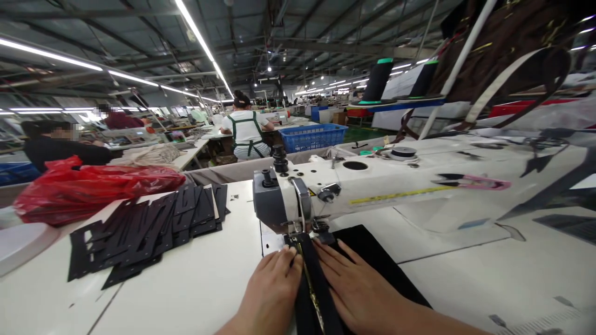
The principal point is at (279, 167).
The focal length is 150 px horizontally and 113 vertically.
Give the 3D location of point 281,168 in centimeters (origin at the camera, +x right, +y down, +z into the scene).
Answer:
(0.3, 0.1, 19.2)

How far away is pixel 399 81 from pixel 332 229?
715 millimetres

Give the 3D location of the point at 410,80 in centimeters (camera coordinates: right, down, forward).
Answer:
(47.2, -41.7, 52.1)

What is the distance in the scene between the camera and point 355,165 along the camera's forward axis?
0.641 ft

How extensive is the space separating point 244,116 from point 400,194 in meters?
1.498

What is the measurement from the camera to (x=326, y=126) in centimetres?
185.0

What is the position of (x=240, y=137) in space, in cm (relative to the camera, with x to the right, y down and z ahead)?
(-38.7, -40.1, 143.7)

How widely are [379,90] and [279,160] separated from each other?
0.452 m

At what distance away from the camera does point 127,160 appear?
82.2 cm

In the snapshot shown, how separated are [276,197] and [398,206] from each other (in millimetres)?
361

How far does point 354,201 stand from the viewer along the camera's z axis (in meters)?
0.184

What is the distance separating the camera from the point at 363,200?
0.185 m

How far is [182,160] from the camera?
109.4 centimetres

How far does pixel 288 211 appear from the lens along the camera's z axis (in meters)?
0.179

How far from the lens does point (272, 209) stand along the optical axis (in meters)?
0.174

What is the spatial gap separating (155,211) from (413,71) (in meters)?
1.061

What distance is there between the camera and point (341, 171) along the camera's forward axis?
18.2 cm

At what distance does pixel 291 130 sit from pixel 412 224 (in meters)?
1.634
